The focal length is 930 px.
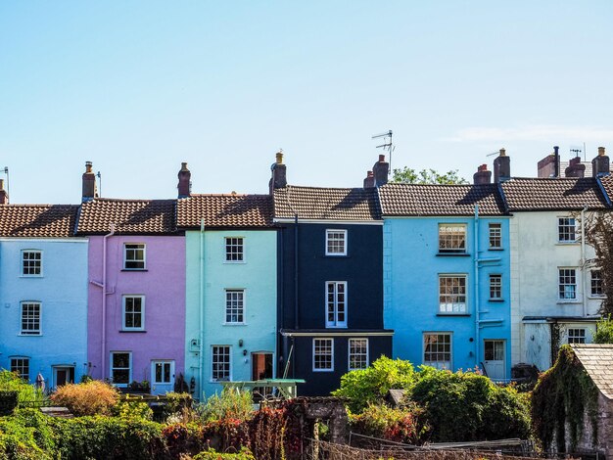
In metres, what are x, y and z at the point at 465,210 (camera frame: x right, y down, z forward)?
(7.58, -0.91, 44.12)

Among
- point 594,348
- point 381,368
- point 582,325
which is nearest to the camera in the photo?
point 594,348

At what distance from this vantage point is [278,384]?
1366 inches

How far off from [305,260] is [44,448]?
19.2 m

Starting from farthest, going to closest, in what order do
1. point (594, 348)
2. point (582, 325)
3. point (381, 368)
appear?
point (582, 325), point (381, 368), point (594, 348)

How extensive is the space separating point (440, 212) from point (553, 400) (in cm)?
1787

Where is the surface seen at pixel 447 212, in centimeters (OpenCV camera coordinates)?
(673, -81, 4400)

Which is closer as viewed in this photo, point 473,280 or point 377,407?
point 377,407

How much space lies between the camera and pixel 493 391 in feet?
102

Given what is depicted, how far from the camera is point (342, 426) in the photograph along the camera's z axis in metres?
28.0

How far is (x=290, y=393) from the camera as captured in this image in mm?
33312

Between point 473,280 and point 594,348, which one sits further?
point 473,280

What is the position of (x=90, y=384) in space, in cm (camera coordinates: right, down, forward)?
(-837, 598, 3588)

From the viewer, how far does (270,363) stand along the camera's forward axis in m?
42.6

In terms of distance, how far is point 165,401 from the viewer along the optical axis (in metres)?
36.6

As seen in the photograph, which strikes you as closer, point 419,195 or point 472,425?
point 472,425

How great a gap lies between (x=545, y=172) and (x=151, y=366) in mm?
25834

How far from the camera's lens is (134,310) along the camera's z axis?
140 ft

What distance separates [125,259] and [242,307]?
5854mm

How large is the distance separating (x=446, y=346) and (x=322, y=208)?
869 cm

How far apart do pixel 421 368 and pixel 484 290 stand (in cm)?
602

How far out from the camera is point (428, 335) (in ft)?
142

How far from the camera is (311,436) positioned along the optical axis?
28000mm
